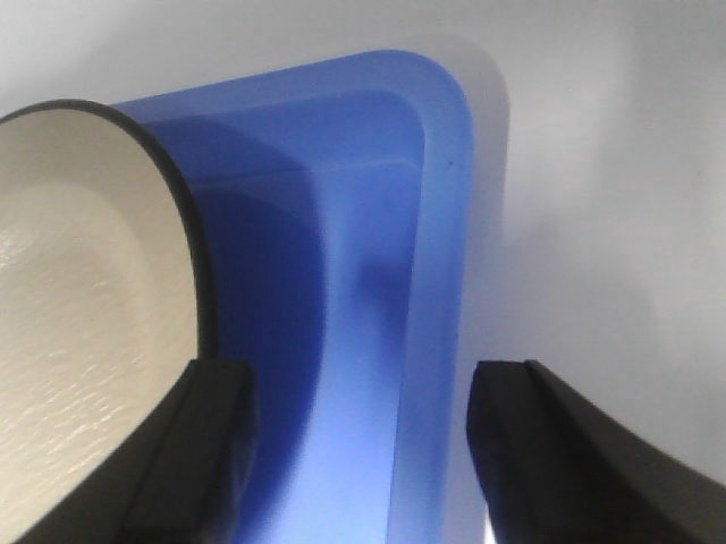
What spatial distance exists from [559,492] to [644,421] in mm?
101

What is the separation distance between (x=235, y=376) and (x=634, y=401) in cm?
12.1

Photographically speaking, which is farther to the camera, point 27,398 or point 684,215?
point 27,398

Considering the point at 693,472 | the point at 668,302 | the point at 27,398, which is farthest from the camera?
the point at 27,398

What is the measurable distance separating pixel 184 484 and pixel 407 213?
0.129 m

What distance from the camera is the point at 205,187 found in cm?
23.2

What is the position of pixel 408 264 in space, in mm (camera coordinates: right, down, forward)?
(16, 4, 187)

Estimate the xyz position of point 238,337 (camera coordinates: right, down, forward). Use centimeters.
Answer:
(-4.6, 3.1, 21.1)

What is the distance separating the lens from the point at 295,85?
197mm

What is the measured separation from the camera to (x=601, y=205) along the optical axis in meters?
0.182

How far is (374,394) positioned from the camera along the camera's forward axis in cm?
18.2

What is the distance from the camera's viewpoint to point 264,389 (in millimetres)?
201

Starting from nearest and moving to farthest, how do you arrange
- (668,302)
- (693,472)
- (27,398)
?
(693,472), (668,302), (27,398)

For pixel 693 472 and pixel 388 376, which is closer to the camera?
pixel 693 472

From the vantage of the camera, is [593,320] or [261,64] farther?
[261,64]

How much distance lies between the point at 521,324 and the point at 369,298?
50mm

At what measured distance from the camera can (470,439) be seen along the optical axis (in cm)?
10.7

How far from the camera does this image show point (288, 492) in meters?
0.187

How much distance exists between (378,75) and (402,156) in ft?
0.095

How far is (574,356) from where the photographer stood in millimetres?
173

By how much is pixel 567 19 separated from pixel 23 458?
0.253 meters

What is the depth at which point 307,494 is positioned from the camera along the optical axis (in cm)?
18.4

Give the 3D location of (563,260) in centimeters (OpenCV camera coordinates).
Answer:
(6.5, 0.2, 18.2)
